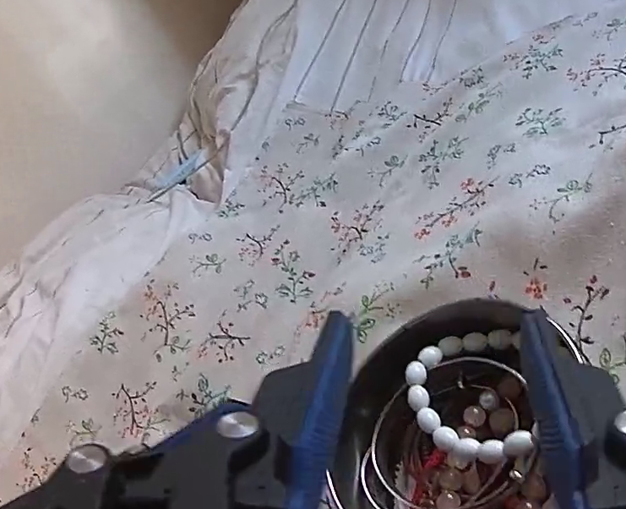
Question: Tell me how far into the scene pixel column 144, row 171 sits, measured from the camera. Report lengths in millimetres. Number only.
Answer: 817

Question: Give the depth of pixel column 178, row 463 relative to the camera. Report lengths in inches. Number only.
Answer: 3.1

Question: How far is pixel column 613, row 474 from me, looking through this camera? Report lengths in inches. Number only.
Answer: 2.5

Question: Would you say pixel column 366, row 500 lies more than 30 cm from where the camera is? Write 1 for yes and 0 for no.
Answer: 0

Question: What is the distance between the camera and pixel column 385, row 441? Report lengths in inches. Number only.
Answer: 7.5

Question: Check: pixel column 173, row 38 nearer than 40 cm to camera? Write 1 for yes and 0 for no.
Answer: 0

